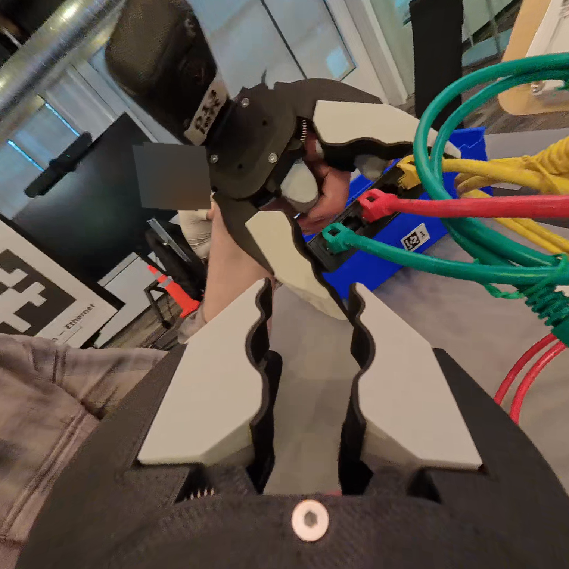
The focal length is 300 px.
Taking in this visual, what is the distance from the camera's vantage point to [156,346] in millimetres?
3663

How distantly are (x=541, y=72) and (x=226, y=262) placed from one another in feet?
0.85

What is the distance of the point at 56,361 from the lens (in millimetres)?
349

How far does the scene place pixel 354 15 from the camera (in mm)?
4461

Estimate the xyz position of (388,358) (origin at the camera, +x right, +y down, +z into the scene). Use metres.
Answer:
(0.031, 0.023, 0.085)

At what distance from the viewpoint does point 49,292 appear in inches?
27.69

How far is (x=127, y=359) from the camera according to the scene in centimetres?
38.2

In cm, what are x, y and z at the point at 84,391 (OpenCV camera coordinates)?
(-21.9, 12.3, 34.3)

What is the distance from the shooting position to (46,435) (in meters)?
0.29

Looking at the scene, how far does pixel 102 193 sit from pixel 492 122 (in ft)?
12.17

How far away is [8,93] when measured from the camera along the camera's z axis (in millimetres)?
3641

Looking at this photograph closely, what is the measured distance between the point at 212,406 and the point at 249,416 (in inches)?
0.40

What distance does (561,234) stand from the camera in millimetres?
316

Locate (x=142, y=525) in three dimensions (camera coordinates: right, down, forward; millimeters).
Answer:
(-23, 40, 47)

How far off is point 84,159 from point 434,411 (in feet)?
13.44

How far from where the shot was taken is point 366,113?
0.613 ft

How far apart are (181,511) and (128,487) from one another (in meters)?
0.01
